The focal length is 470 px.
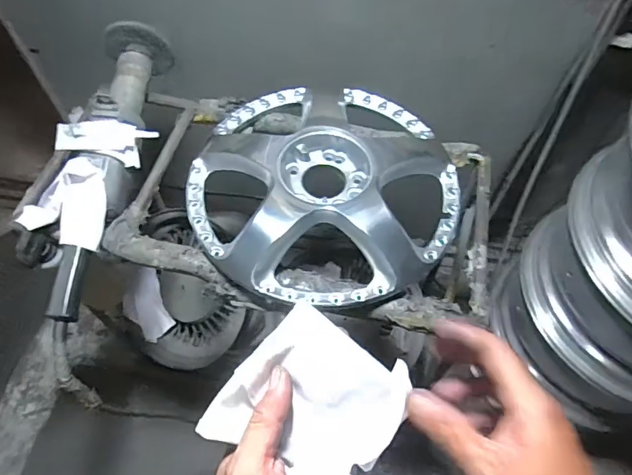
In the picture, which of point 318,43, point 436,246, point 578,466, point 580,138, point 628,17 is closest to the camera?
point 578,466

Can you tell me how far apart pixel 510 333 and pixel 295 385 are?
914mm

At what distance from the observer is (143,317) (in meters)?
1.132

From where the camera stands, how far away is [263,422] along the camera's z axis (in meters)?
0.304

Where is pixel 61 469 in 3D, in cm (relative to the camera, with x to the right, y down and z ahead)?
(-62.3, 56.9, 114.4)

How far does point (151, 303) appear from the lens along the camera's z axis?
1142 millimetres

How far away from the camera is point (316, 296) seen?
65.3 cm

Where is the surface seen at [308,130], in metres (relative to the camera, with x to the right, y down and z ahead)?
(-0.012, -0.170, 0.746)

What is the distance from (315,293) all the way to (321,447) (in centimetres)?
31.7

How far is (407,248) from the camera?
675mm

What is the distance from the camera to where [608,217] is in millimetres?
786

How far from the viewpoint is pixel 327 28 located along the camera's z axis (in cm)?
130.7

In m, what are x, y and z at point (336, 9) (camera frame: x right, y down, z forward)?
(0.057, -0.626, 1.282)

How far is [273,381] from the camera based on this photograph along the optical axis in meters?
0.324

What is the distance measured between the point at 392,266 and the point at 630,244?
39.7 centimetres

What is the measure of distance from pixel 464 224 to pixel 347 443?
67.2cm

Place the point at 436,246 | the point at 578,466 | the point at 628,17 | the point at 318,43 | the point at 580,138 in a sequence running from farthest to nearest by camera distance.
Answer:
the point at 318,43 → the point at 580,138 → the point at 628,17 → the point at 436,246 → the point at 578,466

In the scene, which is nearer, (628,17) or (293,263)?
(628,17)

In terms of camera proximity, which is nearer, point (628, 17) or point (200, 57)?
point (628, 17)

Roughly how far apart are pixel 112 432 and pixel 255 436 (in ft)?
3.294

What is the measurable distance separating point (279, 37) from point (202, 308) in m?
0.758

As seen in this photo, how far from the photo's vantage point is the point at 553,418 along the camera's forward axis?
0.970 ft
